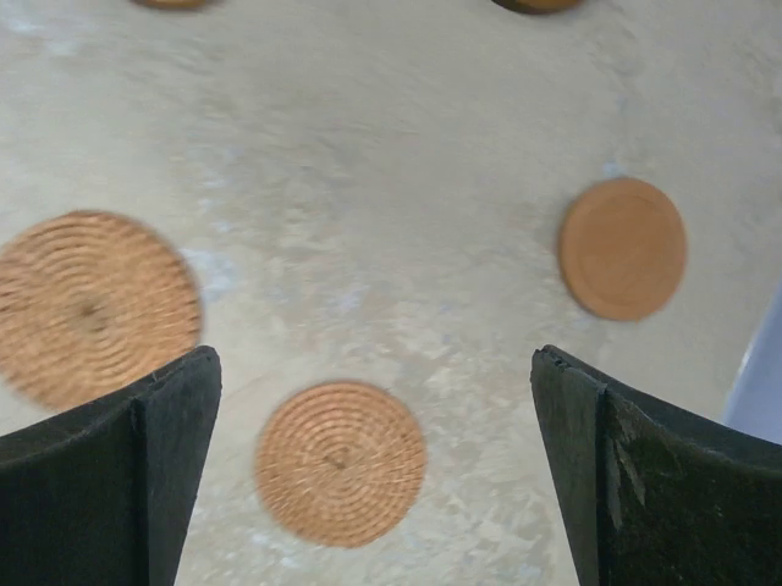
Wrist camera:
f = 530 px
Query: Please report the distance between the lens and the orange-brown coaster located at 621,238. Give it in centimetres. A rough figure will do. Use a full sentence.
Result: In camera coordinates, the orange-brown coaster located at 621,238 has a depth of 33 cm.
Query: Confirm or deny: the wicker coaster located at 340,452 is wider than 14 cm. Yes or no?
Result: No
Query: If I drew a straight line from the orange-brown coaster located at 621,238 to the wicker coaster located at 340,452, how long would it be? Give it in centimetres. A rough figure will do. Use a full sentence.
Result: The Euclidean distance from the orange-brown coaster located at 621,238 to the wicker coaster located at 340,452 measures 22 cm.
